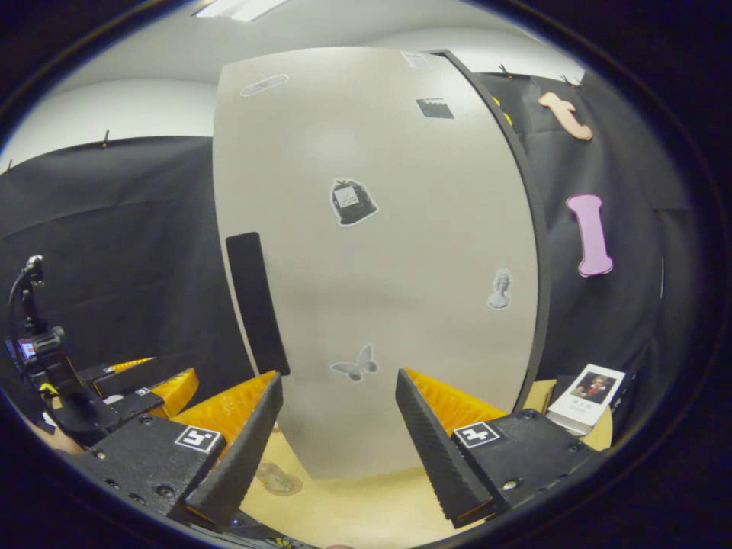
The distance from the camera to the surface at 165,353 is 60.7 centimetres.
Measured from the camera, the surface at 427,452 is 8.0 centimetres away.
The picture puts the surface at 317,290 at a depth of 22.9 centimetres.
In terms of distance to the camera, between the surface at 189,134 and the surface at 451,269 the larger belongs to the surface at 189,134.
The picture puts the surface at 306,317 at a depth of 22.9 centimetres.
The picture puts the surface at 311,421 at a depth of 23.8 centimetres.
